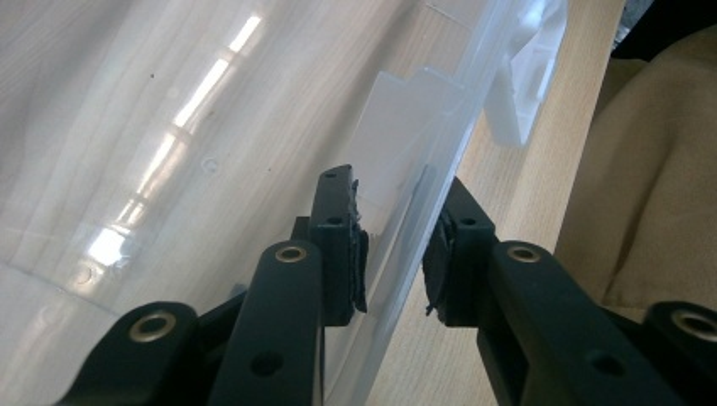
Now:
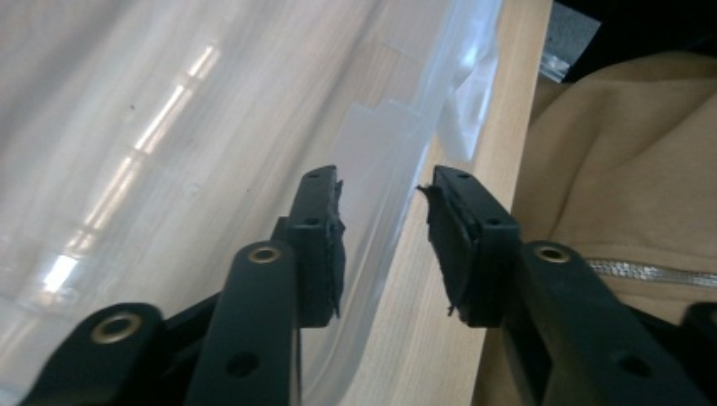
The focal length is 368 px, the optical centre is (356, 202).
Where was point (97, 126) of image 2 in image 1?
[116, 94]
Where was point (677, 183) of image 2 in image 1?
out of view
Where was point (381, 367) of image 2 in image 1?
[405, 372]
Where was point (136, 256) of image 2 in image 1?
[150, 234]
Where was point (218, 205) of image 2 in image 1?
[238, 184]
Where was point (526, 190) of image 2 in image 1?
[587, 181]
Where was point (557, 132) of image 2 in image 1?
[630, 115]
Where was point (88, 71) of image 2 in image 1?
[110, 36]
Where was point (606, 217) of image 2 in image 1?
[692, 220]
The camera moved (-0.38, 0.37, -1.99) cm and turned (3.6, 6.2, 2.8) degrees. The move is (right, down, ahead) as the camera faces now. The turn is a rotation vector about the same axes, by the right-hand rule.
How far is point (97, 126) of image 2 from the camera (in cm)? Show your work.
Same point in image 1: (116, 94)
Lens distortion: small
Corrected for the turn = (116, 94) rotated by (-3.6, -6.2, -2.8) degrees = (54, 124)
Shift in x = 54 - 97 = -43 px
Pixels from centre = 54 - 356 = -302 px
Depth = (focal length · move right - pixels from centre · move ahead) / shift = (368 · (-0.38) - (-302) · (-1.99)) / (-43) = (-139.84 - 600.98) / (-43) = -740.82 / (-43) = 17.2 cm
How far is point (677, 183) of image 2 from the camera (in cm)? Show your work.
Same point in image 1: out of view, so can't triangulate
Depth ≈ 17.7 cm
